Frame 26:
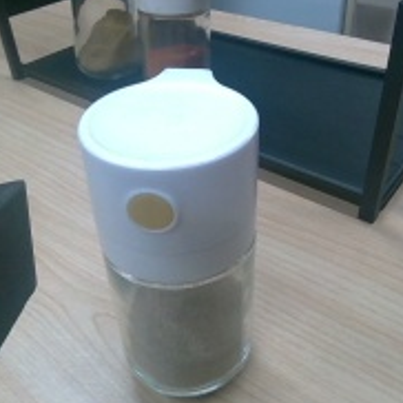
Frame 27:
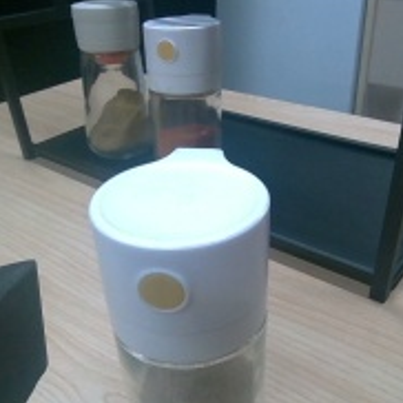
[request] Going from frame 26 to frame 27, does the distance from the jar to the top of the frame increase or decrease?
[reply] increase
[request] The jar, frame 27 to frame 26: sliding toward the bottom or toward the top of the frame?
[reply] toward the top
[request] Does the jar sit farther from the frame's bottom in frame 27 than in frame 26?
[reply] no
